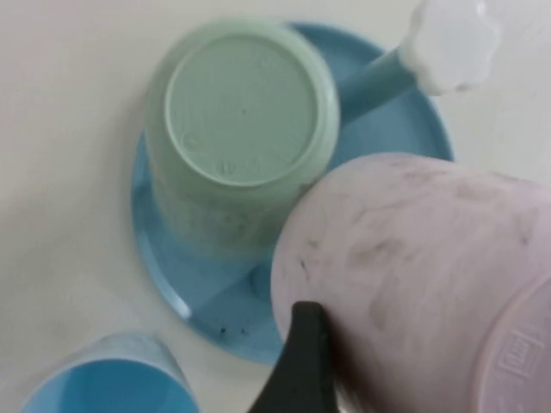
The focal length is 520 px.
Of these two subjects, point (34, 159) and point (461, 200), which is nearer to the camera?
point (461, 200)

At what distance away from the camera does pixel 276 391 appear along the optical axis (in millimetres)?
78

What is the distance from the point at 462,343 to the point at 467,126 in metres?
0.310

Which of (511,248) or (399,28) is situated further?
(399,28)

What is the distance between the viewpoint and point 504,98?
368 millimetres

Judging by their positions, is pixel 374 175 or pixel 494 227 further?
pixel 374 175

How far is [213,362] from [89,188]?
0.132 metres

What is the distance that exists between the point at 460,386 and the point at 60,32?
30.8cm

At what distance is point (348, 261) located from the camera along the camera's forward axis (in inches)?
4.41

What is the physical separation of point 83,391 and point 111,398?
0.017m

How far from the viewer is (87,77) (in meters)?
0.314

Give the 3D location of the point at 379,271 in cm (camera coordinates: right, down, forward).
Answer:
(2.1, 1.2, 10.3)

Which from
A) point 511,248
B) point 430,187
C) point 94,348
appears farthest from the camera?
point 94,348

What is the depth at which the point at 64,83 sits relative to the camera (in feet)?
1.021

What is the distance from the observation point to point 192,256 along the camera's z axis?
1.066 feet

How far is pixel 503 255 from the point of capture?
86 mm

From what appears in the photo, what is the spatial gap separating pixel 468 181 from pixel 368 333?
0.037m

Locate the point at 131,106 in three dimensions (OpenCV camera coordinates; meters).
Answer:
(-0.086, -0.066, 0.319)

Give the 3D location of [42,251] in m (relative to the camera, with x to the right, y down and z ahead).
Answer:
(-0.135, 0.023, 0.308)

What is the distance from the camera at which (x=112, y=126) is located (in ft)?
1.039

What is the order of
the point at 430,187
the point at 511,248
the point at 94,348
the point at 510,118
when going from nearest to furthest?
the point at 511,248 < the point at 430,187 < the point at 94,348 < the point at 510,118

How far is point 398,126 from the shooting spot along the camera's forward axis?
13.80 inches

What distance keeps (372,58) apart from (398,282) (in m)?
0.280
